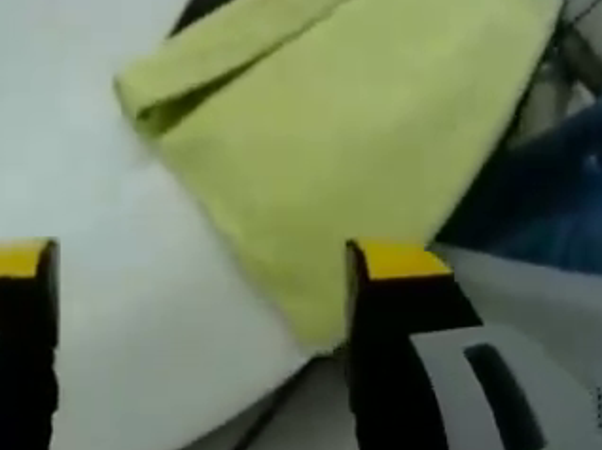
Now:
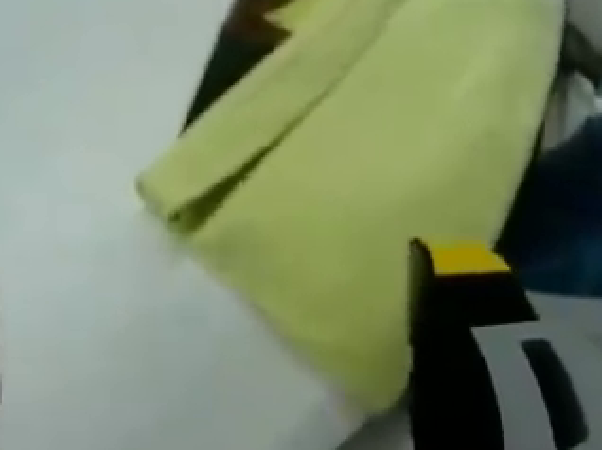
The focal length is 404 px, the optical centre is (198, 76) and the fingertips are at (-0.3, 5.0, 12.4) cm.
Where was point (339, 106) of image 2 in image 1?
[315, 43]
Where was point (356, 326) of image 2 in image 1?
[308, 256]
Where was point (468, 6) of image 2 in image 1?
out of view
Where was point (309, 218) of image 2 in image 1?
[272, 139]
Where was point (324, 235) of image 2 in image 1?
[285, 158]
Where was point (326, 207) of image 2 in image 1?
[290, 131]
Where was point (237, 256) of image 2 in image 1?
[199, 162]
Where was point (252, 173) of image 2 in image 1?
[223, 89]
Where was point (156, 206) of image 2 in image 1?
[127, 104]
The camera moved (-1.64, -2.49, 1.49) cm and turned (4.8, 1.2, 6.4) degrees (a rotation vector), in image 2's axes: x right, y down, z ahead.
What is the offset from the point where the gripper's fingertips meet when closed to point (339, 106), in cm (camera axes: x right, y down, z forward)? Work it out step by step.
Match in image 1: (315, 43)
Lens distortion: too large to triangulate
Depth by eye ≈ 21.6 cm
Right of the camera ≈ 7.9 cm
Down from the camera ≈ 1.7 cm
From the fingertips = (right, down, depth) - fingertips = (7.9, 1.7, 21.6) - (-0.3, 5.0, 12.4) = (8.2, -3.3, 9.2) cm
Between the fingers? no
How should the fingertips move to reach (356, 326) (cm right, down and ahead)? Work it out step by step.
Match in image 1: (308, 256)
Lens distortion: too large to triangulate
Depth by eye ≈ 15.3 cm
Right of the camera ≈ 7.5 cm
Down from the camera ≈ 11.8 cm
From the fingertips = (right, down, depth) - fingertips = (7.5, 11.8, 15.3) - (-0.3, 5.0, 12.4) = (7.8, 6.8, 2.9) cm
Between the fingers? no
